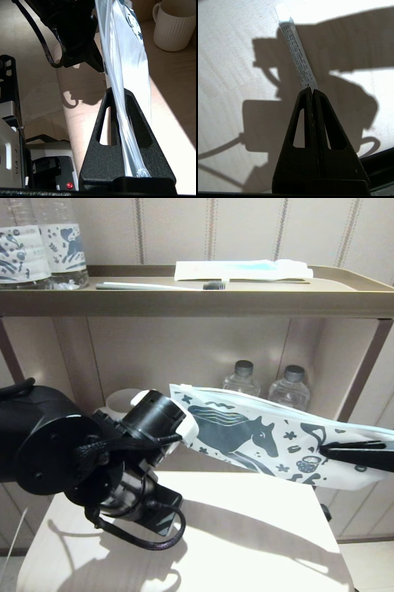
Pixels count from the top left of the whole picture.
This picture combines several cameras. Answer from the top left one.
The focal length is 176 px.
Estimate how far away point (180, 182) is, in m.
0.270
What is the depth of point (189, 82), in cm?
38.4
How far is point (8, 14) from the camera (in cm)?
219.4
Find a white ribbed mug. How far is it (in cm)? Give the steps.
Position in the image: (174, 24)
Edges: (155, 26), (195, 26)
Size in the image = 195 - 155 = 40 px
Actual size ≈ 8.8 cm
Distance from the camera = focal length * actual size / size in the image = 176 * 8.8 / 40 = 38.7 cm
